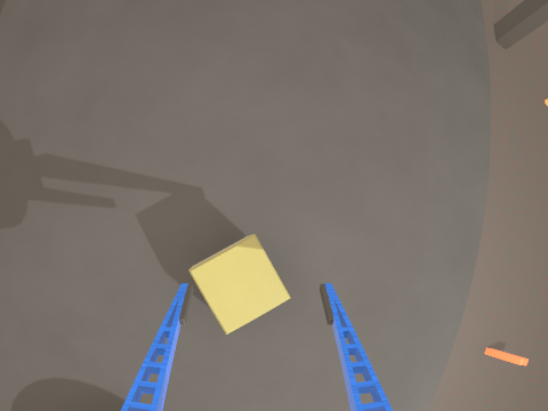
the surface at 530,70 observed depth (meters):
1.632
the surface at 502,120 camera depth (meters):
1.446
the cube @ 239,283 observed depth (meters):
0.160
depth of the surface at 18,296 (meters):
0.165
